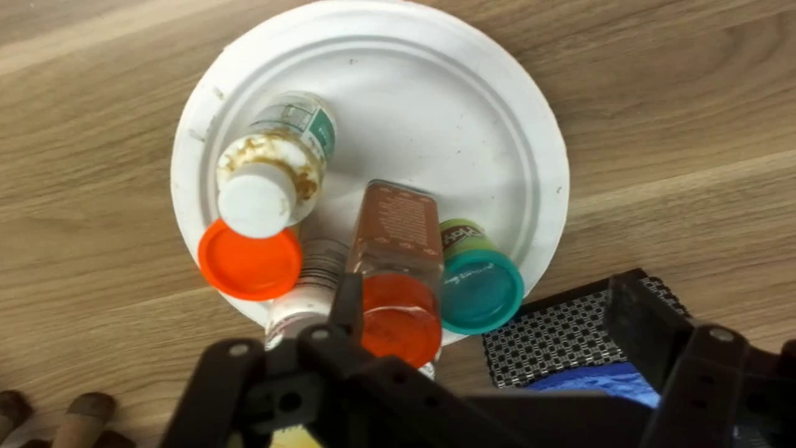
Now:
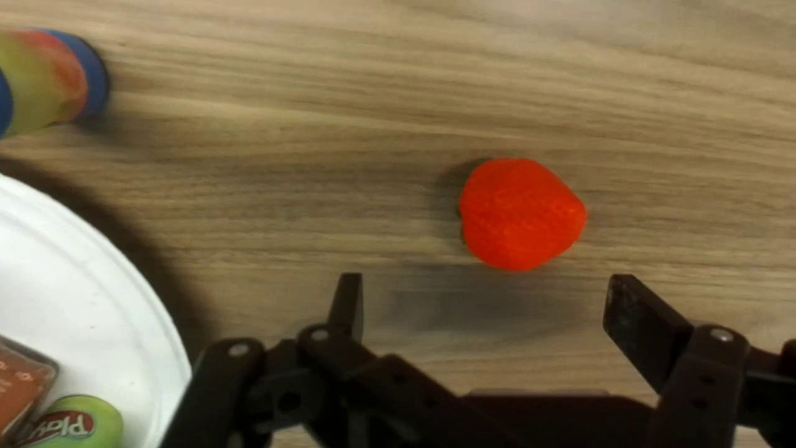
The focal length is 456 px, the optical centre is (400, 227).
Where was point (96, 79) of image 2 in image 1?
out of view
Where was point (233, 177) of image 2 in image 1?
out of view
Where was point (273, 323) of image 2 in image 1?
[611, 102]
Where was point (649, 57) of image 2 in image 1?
out of view
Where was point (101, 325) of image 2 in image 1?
[466, 146]
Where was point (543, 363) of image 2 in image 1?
out of view
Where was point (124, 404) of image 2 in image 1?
[486, 220]
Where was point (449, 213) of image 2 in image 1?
out of view
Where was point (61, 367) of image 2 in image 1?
[435, 198]
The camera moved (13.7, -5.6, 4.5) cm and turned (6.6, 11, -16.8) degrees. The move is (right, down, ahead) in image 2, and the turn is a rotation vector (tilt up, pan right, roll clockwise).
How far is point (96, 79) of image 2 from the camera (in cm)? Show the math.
In image 1: out of view, so can't triangulate
Depth ≈ 16.8 cm
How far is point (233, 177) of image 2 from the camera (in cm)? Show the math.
In image 1: out of view, so can't triangulate
Depth ≈ 19.3 cm
